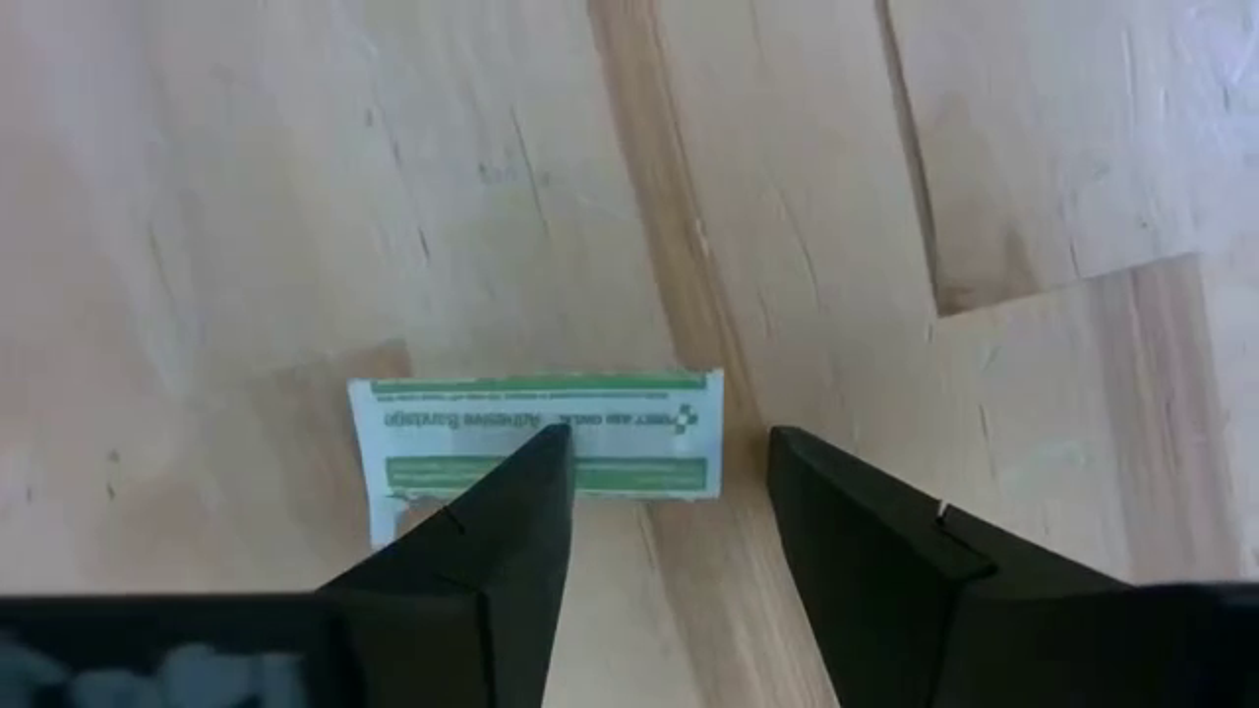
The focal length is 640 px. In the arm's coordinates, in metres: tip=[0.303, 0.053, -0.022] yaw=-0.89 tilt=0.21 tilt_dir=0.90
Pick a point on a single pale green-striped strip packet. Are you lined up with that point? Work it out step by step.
Single pale green-striped strip packet: pixel (642, 443)
Where the gripper would land: (689, 463)
Gap right in the picture ≈ -0.007 m
Gap up in the picture ≈ 0.007 m
Picture right, in the arm's axes = (cos(yaw), sin(yaw)) = (cos(-0.89), sin(-0.89)) = (0.629, -0.777)
Picture up, in the arm's axes = (-sin(yaw), cos(yaw)) = (0.777, 0.629)
Move = gap right · picture right + gap up · picture up = -0.007 · (0.629, -0.777) + 0.007 · (0.777, 0.629) = (0.001, 0.010) m
New position = tip + move = (0.303, 0.053) + (0.001, 0.010) = (0.304, 0.063) m
Length of the move = √(0.001² + 0.010²) = 0.010 m
Lined up (within 0.02 m)? 0.010 < 0.02, so yes
